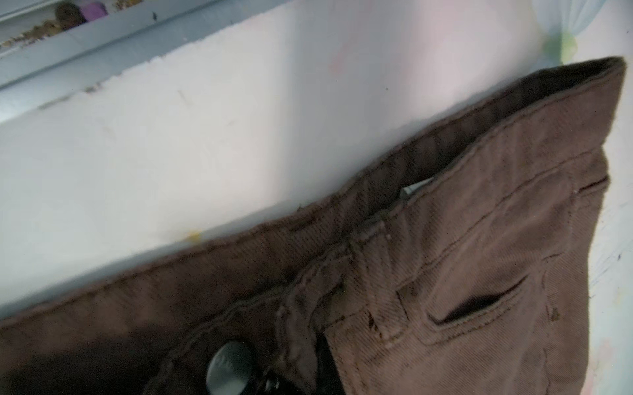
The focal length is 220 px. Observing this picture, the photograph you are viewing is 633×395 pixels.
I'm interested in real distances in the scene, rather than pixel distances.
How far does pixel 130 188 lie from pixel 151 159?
11 millimetres

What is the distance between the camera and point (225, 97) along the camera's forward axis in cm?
7.6

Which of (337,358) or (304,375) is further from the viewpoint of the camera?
(337,358)

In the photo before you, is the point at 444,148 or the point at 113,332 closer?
the point at 113,332

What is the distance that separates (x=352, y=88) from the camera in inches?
3.58

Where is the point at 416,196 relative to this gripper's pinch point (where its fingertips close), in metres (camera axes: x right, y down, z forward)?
(0.051, -0.058, 0.008)

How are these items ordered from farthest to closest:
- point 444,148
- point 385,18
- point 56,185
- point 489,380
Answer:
point 489,380, point 444,148, point 385,18, point 56,185

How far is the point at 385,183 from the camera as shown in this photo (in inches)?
4.07

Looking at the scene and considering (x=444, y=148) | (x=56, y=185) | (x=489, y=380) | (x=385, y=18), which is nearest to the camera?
(x=56, y=185)

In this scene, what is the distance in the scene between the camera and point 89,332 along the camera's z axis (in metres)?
0.072

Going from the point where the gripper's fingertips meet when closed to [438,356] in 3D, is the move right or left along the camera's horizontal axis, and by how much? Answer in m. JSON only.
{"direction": "right", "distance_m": 0.072}

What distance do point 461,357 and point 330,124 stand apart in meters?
0.143

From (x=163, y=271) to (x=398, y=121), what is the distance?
111 mm

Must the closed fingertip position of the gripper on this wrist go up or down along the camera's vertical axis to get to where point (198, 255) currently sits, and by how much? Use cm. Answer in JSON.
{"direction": "up", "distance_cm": 3.7}

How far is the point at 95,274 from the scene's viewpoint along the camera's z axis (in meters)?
0.070

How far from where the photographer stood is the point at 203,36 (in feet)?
0.237

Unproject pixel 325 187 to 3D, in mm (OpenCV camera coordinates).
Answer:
(7, -10, 94)

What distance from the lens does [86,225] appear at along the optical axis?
68 millimetres

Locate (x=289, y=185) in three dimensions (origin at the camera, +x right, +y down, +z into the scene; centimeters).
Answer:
(-0.8, -1.0, 8.8)

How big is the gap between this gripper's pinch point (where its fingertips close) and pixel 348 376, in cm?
2.6

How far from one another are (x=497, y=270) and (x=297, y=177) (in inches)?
5.27

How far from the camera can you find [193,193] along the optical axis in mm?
77

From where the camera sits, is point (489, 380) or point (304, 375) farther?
point (489, 380)

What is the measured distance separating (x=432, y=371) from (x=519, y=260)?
83 mm

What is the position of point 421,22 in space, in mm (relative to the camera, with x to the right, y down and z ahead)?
(49, -78, 96)

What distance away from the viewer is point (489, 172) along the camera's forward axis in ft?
0.383

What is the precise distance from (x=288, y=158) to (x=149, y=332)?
0.076 meters
